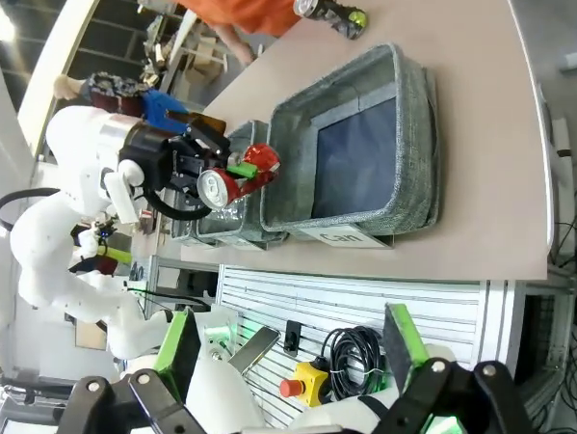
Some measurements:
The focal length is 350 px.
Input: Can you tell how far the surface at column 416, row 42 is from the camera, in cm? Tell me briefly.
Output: The surface at column 416, row 42 sits 44.6 centimeters from the camera.
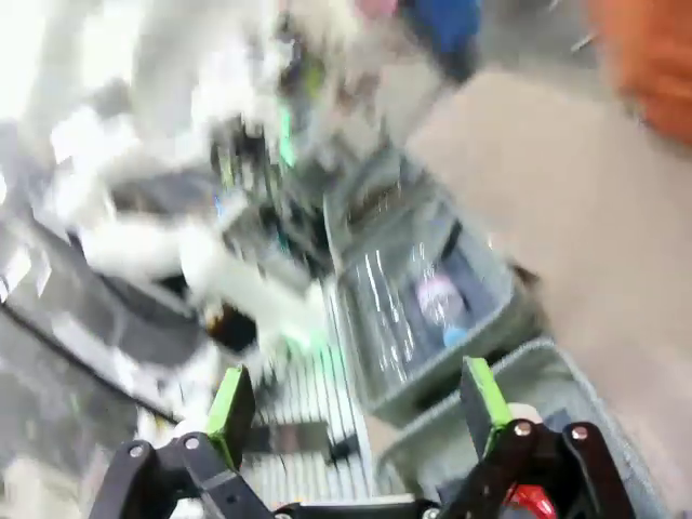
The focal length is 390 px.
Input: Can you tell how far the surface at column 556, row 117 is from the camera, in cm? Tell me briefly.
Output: The surface at column 556, row 117 sits 60.1 centimeters from the camera.
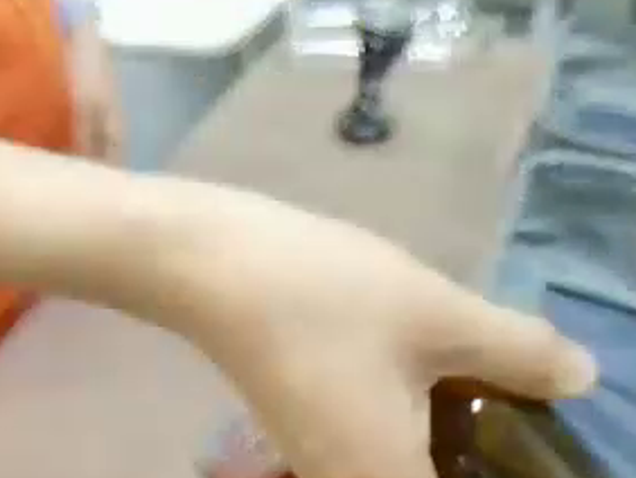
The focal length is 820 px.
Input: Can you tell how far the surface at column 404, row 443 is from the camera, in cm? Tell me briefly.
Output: The surface at column 404, row 443 sits 20.3 centimeters from the camera.
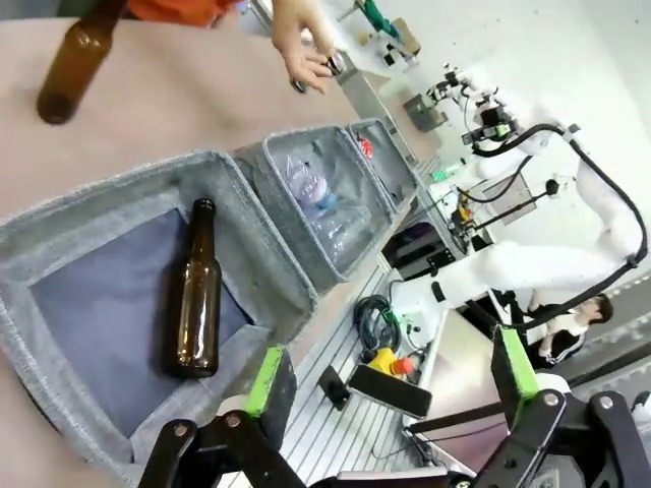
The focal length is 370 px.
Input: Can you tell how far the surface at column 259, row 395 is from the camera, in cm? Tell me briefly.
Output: The surface at column 259, row 395 sits 10.6 centimeters from the camera.
